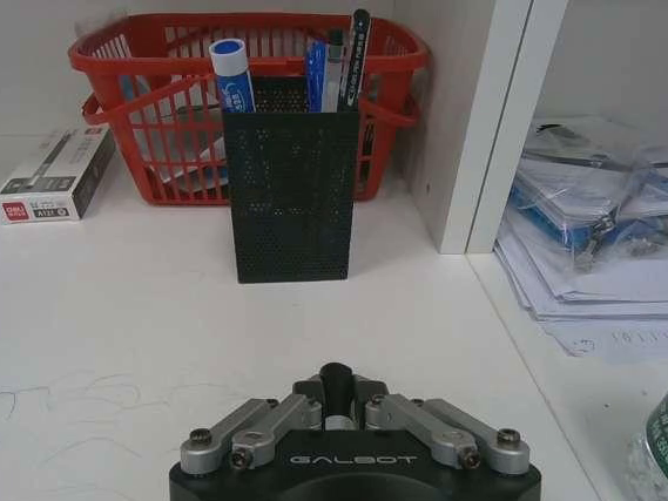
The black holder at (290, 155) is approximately 7 cm in width.
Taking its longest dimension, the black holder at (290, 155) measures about 13 cm.
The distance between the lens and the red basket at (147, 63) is 29 cm.
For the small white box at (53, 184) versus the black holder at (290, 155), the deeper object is the small white box.
